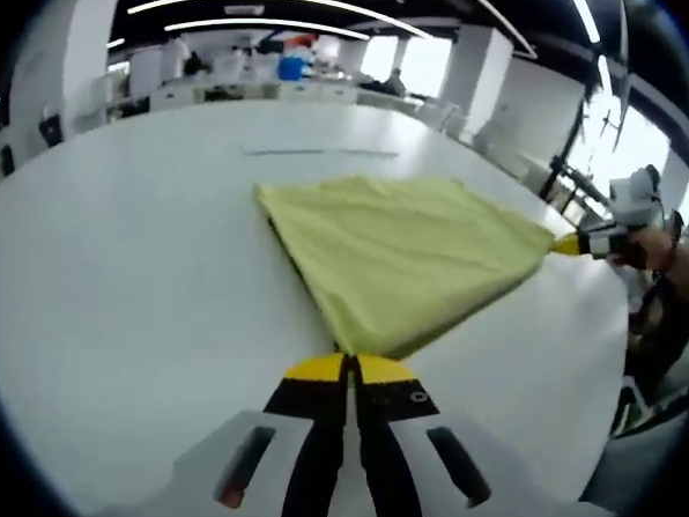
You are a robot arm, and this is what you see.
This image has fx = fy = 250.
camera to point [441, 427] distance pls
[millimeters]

58 millimeters or so.

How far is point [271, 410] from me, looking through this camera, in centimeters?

Looks like 6.9 centimeters.

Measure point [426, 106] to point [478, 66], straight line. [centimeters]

Approximately 220.6 centimeters.

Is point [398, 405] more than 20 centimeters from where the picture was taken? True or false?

false

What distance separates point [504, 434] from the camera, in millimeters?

Depth: 104 millimeters.

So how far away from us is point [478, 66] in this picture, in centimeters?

Maybe 271.1 centimeters.

